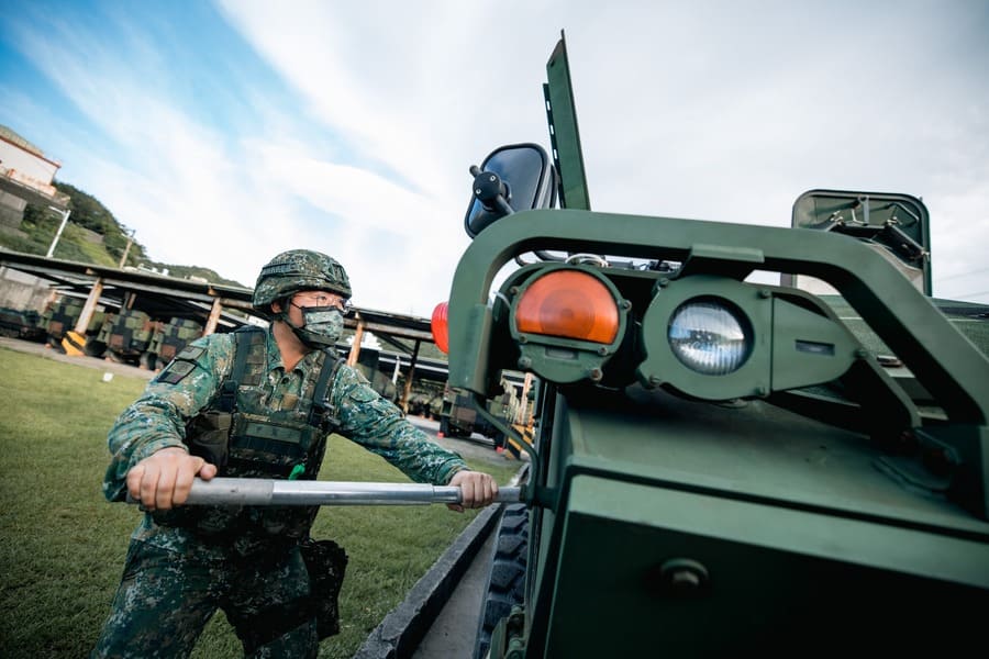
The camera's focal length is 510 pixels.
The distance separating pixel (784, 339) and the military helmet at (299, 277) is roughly 109.2 cm.
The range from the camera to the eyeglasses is 131.3 cm.
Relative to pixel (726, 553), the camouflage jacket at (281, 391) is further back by 73.6 cm.
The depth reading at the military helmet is 129.8 cm.
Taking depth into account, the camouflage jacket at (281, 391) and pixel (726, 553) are 108.0 cm apart.
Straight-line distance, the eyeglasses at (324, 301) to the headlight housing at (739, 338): 100.1 cm.
